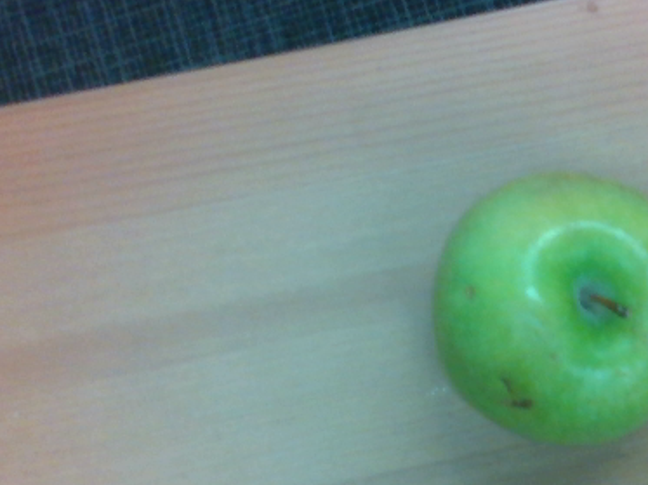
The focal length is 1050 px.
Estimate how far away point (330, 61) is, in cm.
31.3
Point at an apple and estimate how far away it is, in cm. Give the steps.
Pixel: (570, 308)
Opposite edges: (570, 174), (570, 442)
Span in pixels = 442 - 174 = 268 px
Physical span ≈ 7.0 cm
Distance = focal length × physical span / span in pixels = 1050 × 7.0 / 268 = 27.4 cm
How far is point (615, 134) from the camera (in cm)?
31.1
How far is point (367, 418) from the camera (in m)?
0.306
